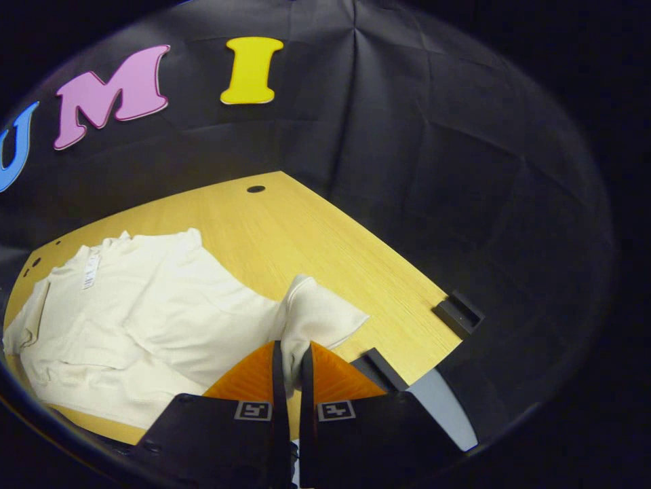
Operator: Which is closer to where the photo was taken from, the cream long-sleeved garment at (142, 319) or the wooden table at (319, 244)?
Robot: cream long-sleeved garment
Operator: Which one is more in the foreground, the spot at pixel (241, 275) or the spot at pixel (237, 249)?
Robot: spot at pixel (241, 275)
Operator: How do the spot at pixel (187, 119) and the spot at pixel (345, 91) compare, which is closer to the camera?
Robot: spot at pixel (187, 119)
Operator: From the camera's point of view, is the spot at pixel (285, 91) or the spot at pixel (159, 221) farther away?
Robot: spot at pixel (285, 91)
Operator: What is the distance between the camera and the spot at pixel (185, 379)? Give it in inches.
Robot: 5.8
